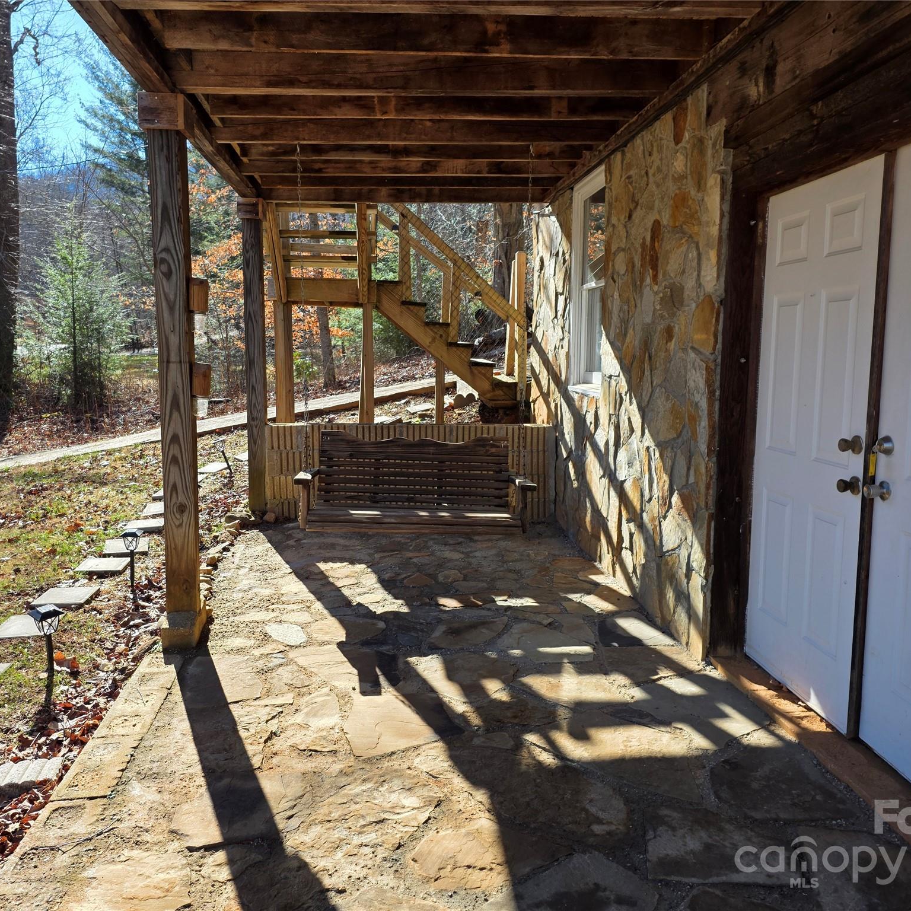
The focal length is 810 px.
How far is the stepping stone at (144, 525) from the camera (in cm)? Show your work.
Opposite edges: (123, 528), (164, 524)
Real size ≈ 32.9 cm
Apparent size = √((164 - 123)² + (528 - 524)²) = 41 px
Distance = focal length · real size / apparent size = 810 · 32.9 / 41 = 650.0 cm
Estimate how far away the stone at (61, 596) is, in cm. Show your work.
Opposite edges: (32, 605), (99, 587)
Real size ≈ 42.6 cm
Apparent size = √((99 - 32)² + (605 - 587)²) = 69 px
Distance = focal length · real size / apparent size = 810 · 42.6 / 69 = 500.1 cm
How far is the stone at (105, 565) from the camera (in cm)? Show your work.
Opposite edges: (77, 566), (126, 566)
Real size ≈ 33.5 cm
Apparent size = 126 - 77 = 49 px
Distance = focal length · real size / apparent size = 810 · 33.5 / 49 = 553.8 cm
